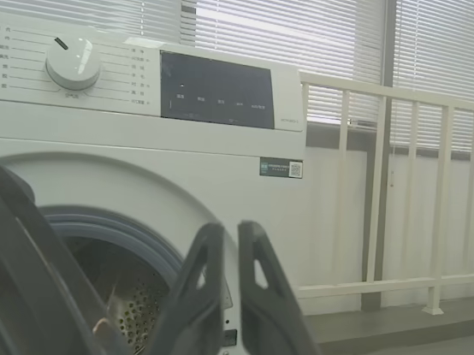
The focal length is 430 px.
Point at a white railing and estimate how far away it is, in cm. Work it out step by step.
Position in the image: (461, 240)
Opposite edges: (452, 287), (472, 103)
Apparent span = √((472 − 452)² + (287 − 103)²) = 185 px
Physical span ≈ 71.2 cm
Distance = focal length × physical span ÷ apparent span = 430 × 71.2 ÷ 185 = 165.5 cm
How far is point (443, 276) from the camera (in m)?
1.617
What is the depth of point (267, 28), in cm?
155.2
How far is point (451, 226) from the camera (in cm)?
163.1
